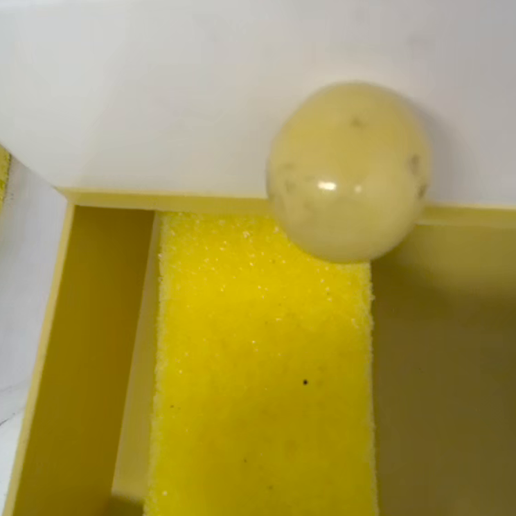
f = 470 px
**Not the length, the width: how wide is the round knob seen at [348, 158]?
Options: 212 millimeters | 106 millimeters | 27 millimeters | 53 millimeters**
27 millimeters

**How far from the camera would you say the yellow sponge seen at [260, 504] is?
Options: 64 millimeters | 138 millimeters**
138 millimeters

**If I drew a straight line from the round knob seen at [348, 158] to the yellow sponge seen at [260, 504], how long would it be?
Options: 100 millimeters | 68 millimeters | 148 millimeters**
100 millimeters

